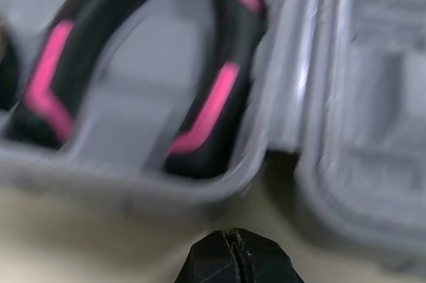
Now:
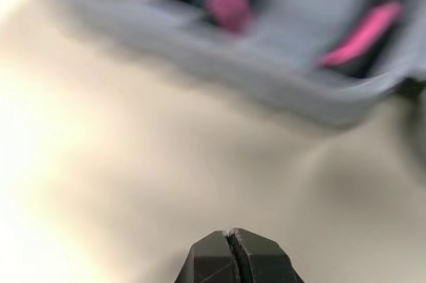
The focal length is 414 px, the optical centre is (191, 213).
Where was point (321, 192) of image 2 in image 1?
out of view
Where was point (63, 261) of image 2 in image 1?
out of view
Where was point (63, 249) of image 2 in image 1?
out of view
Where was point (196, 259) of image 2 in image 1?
on the gripper
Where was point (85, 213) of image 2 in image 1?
out of view
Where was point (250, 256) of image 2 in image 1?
on the gripper
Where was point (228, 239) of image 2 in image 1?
on the gripper
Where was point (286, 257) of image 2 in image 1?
on the gripper
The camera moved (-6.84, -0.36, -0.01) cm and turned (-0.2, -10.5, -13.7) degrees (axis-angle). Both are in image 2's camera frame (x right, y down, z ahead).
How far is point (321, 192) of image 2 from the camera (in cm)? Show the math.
In image 1: out of view, so can't triangulate
Depth by eye ≈ 11.6 cm
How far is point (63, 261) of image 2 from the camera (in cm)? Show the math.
In image 1: out of view, so can't triangulate
Depth by eye ≈ 11.5 cm
